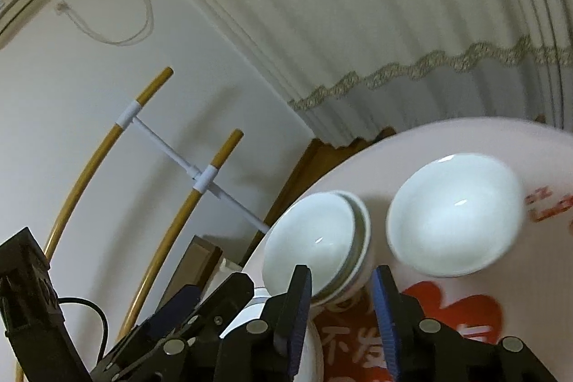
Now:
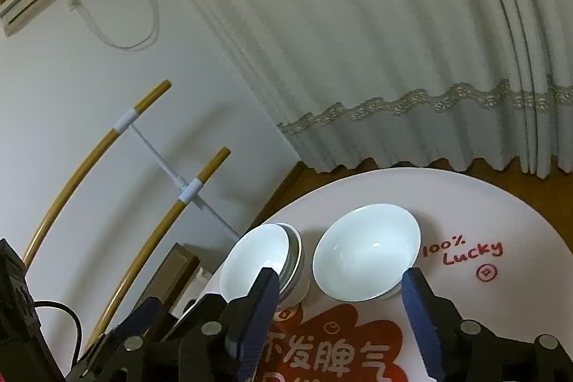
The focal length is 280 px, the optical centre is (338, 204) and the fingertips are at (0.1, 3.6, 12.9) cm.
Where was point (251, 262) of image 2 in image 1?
[298, 244]
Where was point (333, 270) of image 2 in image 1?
[412, 237]
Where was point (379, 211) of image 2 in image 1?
[460, 162]
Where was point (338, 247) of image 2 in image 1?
[416, 209]
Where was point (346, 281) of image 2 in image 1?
[427, 253]
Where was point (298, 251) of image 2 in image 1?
[363, 220]
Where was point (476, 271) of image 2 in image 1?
[569, 225]
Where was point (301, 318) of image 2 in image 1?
[369, 305]
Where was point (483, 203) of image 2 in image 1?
[560, 150]
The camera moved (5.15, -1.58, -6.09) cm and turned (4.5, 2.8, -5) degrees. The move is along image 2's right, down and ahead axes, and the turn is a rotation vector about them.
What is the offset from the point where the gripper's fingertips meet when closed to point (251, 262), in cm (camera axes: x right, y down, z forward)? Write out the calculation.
Match in image 1: (298, 244)
Lens distortion: too large to triangulate
Depth by eye ~ 33.5 cm
Right of the camera ~ -10.9 cm
Down from the camera ~ 7.3 cm
From the fingertips = (right, down, depth) - fingertips = (-10.9, 7.3, 33.5) - (0.1, 3.6, 12.9) = (-11.0, 3.7, 20.6) cm
Would closing now pinch that exact spot? no
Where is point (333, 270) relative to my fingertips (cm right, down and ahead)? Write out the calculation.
Match in image 1: (412, 237)
Lens distortion: small
Corrected for the turn = (412, 237) rotated by (-4.5, -2.8, 5) degrees = (394, 265)
Parallax in x = 394 - 333 = 61 px
Pixels from centre = 394 - 338 = 56 px
Depth = (focal length * move right - pixels from centre * move ahead) / parallax = (280 * 5.15 - 56 * (-6.09)) / 61 = (1442 - (-341.04)) / 61 = 1783.04 / 61 = 29.2 cm
Right of the camera = (x - centre x) * depth / focal length = (333 - 338) * 29.2 / 280 = -0.5 cm
Down from the camera = (y - centre y) * depth / focal length = (270 - 204) * 29.2 / 280 = 6.9 cm
From the fingertips = (right, down, depth) - fingertips = (-0.5, 6.9, 29.2) - (0.1, 3.6, 12.9) = (-0.6, 3.3, 16.3) cm
Would closing now pinch that exact spot? no
